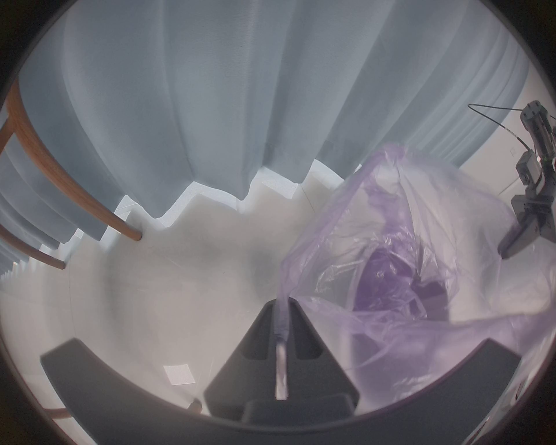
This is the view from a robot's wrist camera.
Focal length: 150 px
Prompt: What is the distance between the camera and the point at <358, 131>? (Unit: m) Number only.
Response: 0.348

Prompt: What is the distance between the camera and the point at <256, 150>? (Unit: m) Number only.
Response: 0.318

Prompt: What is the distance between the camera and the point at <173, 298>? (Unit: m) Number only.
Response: 0.263

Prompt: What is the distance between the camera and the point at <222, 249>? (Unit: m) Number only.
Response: 0.339

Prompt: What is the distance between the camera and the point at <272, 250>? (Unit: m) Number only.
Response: 0.366

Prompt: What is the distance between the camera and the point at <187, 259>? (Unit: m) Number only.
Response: 0.309

